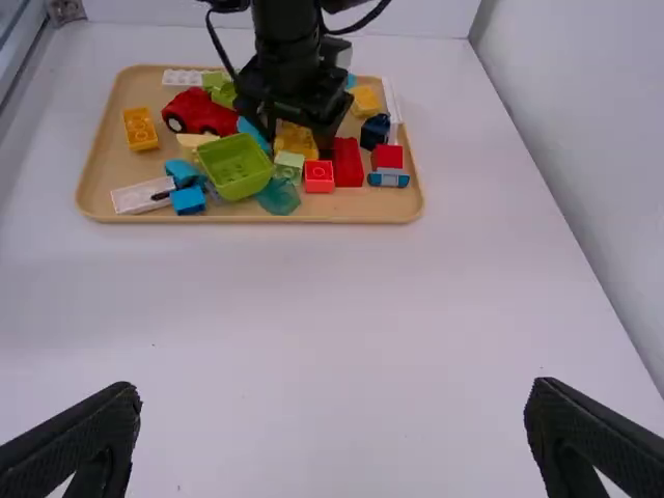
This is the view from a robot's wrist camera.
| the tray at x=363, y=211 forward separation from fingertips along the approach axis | 37.2 cm |
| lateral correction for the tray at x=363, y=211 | Right |
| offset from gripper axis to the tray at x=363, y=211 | 3.2 cm right, then 8.7 cm down |
